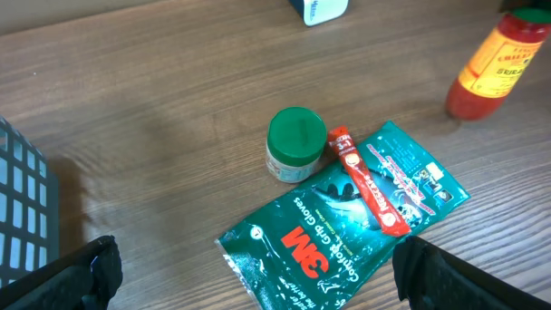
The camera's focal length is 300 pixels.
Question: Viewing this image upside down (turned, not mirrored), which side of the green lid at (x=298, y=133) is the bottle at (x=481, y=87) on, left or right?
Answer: left

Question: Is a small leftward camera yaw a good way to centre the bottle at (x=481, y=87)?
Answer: no

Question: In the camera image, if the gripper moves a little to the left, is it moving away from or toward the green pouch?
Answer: away from

